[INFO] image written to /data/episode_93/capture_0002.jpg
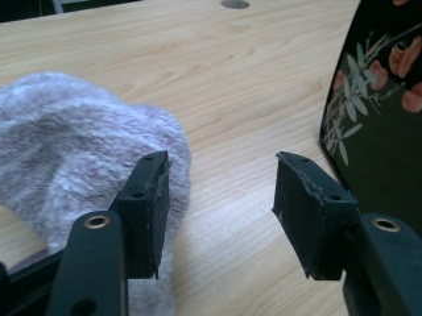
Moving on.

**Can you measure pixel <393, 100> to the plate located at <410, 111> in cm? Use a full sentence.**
Pixel <393, 100> and the plate located at <410, 111> sit about 1.3 centimeters from each other.

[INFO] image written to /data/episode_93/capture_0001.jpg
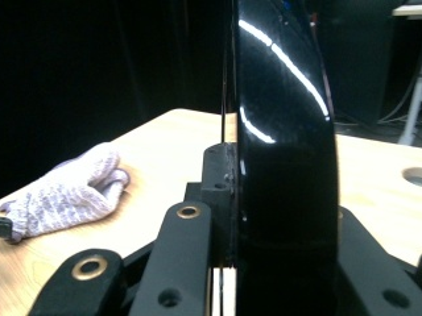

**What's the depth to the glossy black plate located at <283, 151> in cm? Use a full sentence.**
From the lens, the glossy black plate located at <283, 151> is about 5.3 centimeters away.

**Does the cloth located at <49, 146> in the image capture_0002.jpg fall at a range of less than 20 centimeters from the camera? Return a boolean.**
True

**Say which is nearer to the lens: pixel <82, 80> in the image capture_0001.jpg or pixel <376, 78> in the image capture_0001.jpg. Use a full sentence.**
Looking at pixel <82, 80> in the image capture_0001.jpg and pixel <376, 78> in the image capture_0001.jpg, what sits nearer the lens is pixel <82, 80> in the image capture_0001.jpg.

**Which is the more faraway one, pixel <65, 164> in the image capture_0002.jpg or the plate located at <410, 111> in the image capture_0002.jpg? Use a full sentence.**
Comparing the plate located at <410, 111> in the image capture_0002.jpg and pixel <65, 164> in the image capture_0002.jpg, the more distant object is the plate located at <410, 111> in the image capture_0002.jpg.

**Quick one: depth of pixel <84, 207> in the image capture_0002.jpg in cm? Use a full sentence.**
The image puts pixel <84, 207> in the image capture_0002.jpg at a depth of 10.5 centimeters.

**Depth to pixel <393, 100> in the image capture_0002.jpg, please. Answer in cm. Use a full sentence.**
From where the picture was taken, pixel <393, 100> in the image capture_0002.jpg is about 16.4 centimeters away.

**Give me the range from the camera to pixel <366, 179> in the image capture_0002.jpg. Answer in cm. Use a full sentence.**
The estimated depth of pixel <366, 179> in the image capture_0002.jpg from the camera is 19.1 centimeters.

